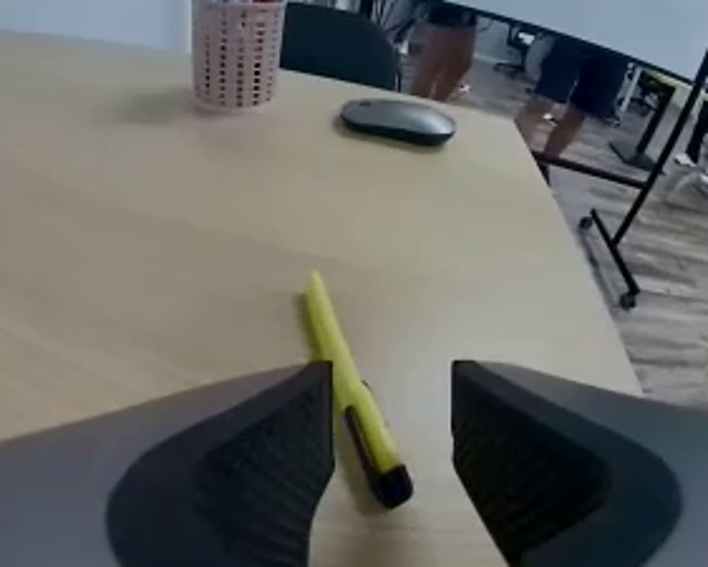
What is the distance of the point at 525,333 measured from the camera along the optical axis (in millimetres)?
183

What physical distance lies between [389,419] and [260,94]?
0.28 m

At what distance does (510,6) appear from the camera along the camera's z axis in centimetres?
87.1

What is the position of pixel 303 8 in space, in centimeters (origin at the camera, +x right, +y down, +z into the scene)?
(-12.1, -58.5, 68.1)

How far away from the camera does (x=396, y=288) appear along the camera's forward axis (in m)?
0.19

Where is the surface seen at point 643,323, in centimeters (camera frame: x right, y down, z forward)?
(109.7, 20.7, 126.3)

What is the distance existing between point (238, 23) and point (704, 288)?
2.18 meters

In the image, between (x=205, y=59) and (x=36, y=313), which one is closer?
(x=36, y=313)

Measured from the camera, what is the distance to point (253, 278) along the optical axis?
18.3 centimetres

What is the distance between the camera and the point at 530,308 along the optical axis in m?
0.20

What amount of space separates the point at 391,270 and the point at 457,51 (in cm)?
186.0

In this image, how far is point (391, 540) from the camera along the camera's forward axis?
0.379 feet

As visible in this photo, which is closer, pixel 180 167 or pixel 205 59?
pixel 180 167

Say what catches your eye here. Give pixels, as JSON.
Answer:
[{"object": "knife", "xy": [341, 381]}]

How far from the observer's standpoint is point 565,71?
1.29 meters

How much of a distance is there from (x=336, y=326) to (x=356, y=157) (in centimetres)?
16.6

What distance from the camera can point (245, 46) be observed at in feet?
0.86

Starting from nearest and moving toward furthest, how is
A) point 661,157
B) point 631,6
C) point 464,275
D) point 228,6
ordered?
point 464,275, point 228,6, point 631,6, point 661,157
